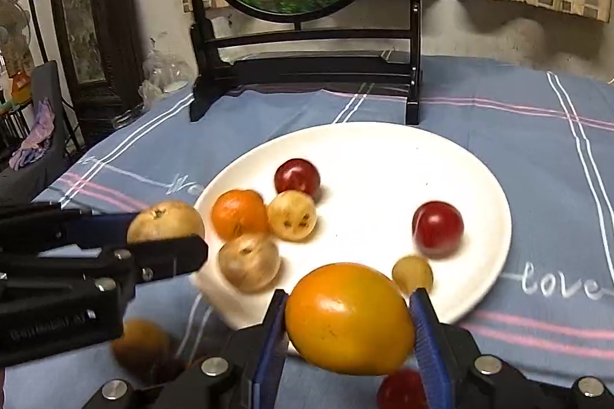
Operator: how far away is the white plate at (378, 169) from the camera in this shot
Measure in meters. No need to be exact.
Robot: Its depth is about 0.34 m.
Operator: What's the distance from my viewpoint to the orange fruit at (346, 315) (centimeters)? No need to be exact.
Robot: I'd say 10 cm.
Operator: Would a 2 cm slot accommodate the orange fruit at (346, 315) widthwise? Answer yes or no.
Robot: No
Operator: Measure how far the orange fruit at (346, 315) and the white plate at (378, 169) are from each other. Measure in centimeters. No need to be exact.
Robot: 26 cm
